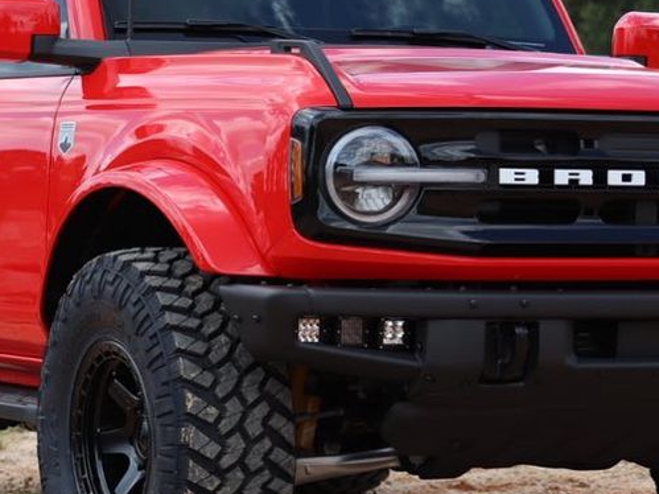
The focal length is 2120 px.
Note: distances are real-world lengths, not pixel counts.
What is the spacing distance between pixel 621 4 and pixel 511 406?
190 ft

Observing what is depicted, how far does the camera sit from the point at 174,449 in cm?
526

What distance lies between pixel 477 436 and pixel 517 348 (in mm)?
329

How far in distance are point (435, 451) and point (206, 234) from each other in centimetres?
79

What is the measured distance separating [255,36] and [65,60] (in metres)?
0.59

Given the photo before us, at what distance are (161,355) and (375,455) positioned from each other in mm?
628

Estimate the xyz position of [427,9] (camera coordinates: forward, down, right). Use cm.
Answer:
(667, -75, 31)

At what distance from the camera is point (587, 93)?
5238 millimetres

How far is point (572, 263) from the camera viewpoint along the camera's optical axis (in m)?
5.17

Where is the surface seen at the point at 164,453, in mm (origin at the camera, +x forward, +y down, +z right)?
(5296, 516, -412)

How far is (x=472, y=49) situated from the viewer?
6485 millimetres

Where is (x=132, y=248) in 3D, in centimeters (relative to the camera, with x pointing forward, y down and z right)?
(565, 1, -52)

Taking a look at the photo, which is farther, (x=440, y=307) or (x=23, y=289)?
(x=23, y=289)

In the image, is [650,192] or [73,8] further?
[73,8]

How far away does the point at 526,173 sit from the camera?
5.10 metres

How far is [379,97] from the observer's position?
5.07m

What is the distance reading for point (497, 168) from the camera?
5.10 meters

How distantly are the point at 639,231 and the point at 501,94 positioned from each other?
49 cm

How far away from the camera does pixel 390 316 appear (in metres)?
4.99

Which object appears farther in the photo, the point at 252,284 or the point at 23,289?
the point at 23,289

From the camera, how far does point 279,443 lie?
5.31 meters
